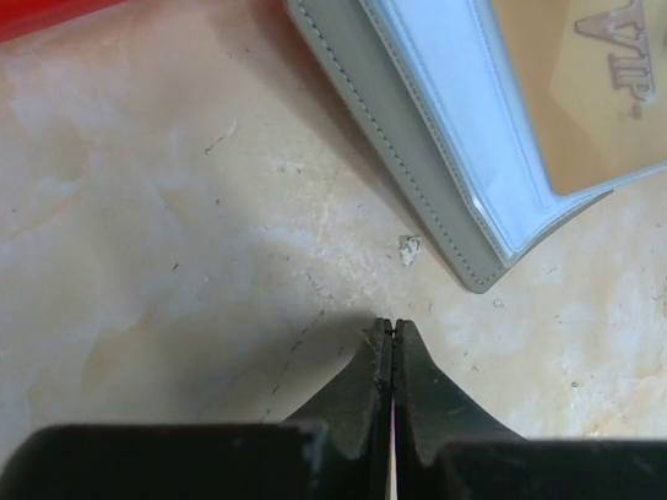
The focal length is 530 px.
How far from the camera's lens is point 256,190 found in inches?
5.40

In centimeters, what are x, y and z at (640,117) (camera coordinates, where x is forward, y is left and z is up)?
(13.4, -8.2, 3.6)

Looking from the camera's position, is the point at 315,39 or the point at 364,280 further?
the point at 364,280

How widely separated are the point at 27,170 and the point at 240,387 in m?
0.068

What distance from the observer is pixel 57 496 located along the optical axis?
0.034 metres

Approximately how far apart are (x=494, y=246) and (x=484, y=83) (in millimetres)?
50

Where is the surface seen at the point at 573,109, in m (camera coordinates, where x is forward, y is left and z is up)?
(0.136, -0.064, 0.038)

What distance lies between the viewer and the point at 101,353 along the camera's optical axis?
0.124 meters

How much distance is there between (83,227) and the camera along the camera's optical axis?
0.400ft

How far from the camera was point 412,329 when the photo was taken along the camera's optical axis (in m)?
0.140

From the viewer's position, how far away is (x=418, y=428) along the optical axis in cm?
7.8

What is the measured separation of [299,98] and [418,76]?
0.106 feet

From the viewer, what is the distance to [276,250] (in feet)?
0.457

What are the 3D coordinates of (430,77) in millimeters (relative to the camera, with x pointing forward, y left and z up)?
(128, -24, 42)

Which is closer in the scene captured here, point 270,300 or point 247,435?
point 247,435

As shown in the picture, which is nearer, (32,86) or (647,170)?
(32,86)

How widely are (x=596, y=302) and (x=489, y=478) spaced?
18.2 centimetres

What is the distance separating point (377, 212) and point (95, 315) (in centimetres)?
7.5

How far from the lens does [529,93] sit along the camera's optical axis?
0.448 ft

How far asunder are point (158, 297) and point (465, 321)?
9.1cm

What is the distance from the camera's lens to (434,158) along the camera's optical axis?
14.0 cm

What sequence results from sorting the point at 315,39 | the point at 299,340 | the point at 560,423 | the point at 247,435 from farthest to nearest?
1. the point at 560,423
2. the point at 299,340
3. the point at 315,39
4. the point at 247,435

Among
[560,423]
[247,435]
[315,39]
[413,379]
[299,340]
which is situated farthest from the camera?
[560,423]
